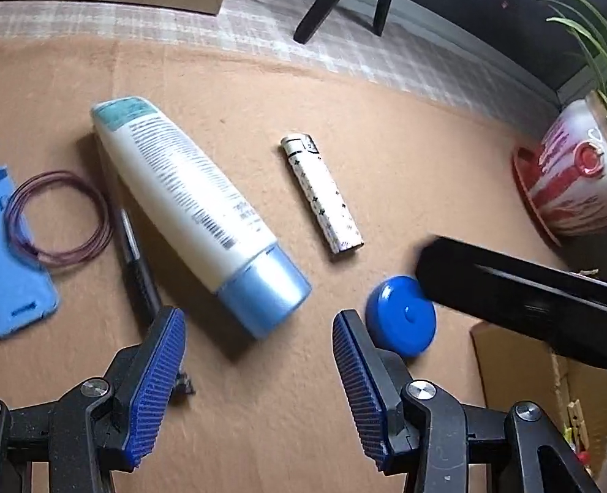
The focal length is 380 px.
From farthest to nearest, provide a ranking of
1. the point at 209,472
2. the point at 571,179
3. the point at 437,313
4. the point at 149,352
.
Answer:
the point at 571,179, the point at 437,313, the point at 209,472, the point at 149,352

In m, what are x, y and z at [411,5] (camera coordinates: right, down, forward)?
(0.170, -0.346, 0.457)

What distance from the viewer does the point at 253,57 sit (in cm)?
25.5

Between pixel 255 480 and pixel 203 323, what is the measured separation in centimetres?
8.1

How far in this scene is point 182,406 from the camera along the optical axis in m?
0.150

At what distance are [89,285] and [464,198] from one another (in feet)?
0.998

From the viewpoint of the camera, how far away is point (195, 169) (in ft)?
0.548

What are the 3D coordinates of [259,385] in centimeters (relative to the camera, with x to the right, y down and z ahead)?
(-2.0, 6.7, 17.1)

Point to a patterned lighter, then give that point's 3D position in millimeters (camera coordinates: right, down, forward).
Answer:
(323, 195), at (12, -30, 224)

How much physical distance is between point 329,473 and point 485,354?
0.144 metres

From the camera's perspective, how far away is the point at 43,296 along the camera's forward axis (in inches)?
5.24

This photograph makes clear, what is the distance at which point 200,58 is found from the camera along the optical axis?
0.757 ft

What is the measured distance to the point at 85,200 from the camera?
0.529 feet

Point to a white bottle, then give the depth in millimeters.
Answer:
(191,206), 158 millimeters

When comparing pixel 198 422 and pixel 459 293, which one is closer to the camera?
pixel 459 293

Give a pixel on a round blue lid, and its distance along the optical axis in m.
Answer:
(402,318), 0.213 m

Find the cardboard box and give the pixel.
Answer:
(525,372)

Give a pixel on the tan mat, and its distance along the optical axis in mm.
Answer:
(411, 142), 314 mm

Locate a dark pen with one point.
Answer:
(139,270)

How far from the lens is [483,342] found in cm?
24.7

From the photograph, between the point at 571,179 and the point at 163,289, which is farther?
the point at 571,179

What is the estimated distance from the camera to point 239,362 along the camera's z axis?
0.171 m

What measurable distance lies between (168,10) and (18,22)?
0.122 m
